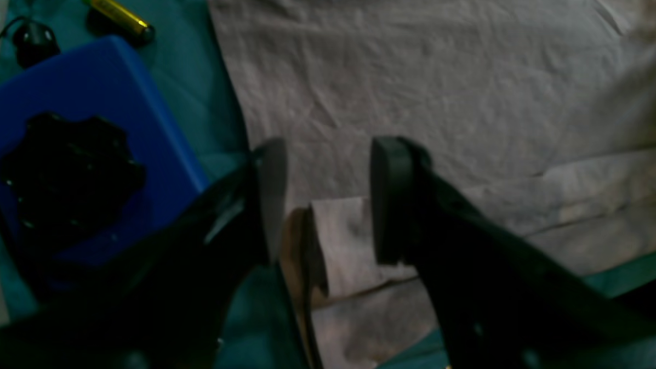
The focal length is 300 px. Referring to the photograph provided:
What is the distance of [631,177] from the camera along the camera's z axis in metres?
0.26

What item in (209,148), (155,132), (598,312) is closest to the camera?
(598,312)

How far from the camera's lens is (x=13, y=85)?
171mm

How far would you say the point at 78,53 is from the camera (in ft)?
0.58

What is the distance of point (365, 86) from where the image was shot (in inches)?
9.40

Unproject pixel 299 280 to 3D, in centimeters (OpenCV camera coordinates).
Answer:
(-2.0, 6.9, 21.5)

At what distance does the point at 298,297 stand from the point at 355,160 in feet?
0.36

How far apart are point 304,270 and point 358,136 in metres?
0.11

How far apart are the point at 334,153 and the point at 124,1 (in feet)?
0.62

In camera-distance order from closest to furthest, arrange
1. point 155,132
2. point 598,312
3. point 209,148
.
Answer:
point 598,312 → point 155,132 → point 209,148

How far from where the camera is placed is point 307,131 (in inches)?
9.02

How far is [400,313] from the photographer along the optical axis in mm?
223

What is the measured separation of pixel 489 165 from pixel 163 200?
0.802 ft

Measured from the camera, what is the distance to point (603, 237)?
0.25 metres

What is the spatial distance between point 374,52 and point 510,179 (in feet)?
0.51

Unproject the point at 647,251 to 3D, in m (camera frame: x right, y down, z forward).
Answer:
(0.290, 0.061, 0.255)

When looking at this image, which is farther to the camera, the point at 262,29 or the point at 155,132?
the point at 262,29

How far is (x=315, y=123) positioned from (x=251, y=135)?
48mm

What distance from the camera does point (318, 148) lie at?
9.01 inches

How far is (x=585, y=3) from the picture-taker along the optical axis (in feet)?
0.91

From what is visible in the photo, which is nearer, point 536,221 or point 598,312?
point 598,312

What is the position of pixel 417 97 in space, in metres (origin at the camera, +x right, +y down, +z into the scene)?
(0.074, -0.072, 0.244)
